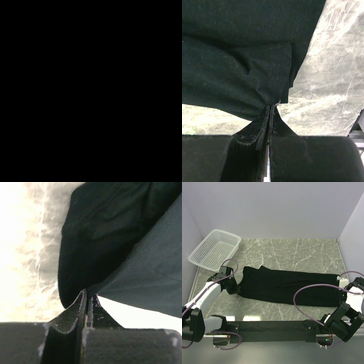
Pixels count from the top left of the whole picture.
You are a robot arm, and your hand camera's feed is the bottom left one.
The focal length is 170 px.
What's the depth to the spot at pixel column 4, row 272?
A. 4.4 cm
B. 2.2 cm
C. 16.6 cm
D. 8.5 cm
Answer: C
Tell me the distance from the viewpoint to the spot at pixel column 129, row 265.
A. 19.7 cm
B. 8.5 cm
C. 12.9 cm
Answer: A
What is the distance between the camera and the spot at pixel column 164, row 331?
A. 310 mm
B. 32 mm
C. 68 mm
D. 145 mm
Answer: B
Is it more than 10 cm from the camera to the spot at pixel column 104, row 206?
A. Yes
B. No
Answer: A
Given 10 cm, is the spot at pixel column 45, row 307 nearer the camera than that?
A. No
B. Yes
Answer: A
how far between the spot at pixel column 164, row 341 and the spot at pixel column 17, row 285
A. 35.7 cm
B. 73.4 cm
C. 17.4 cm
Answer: C
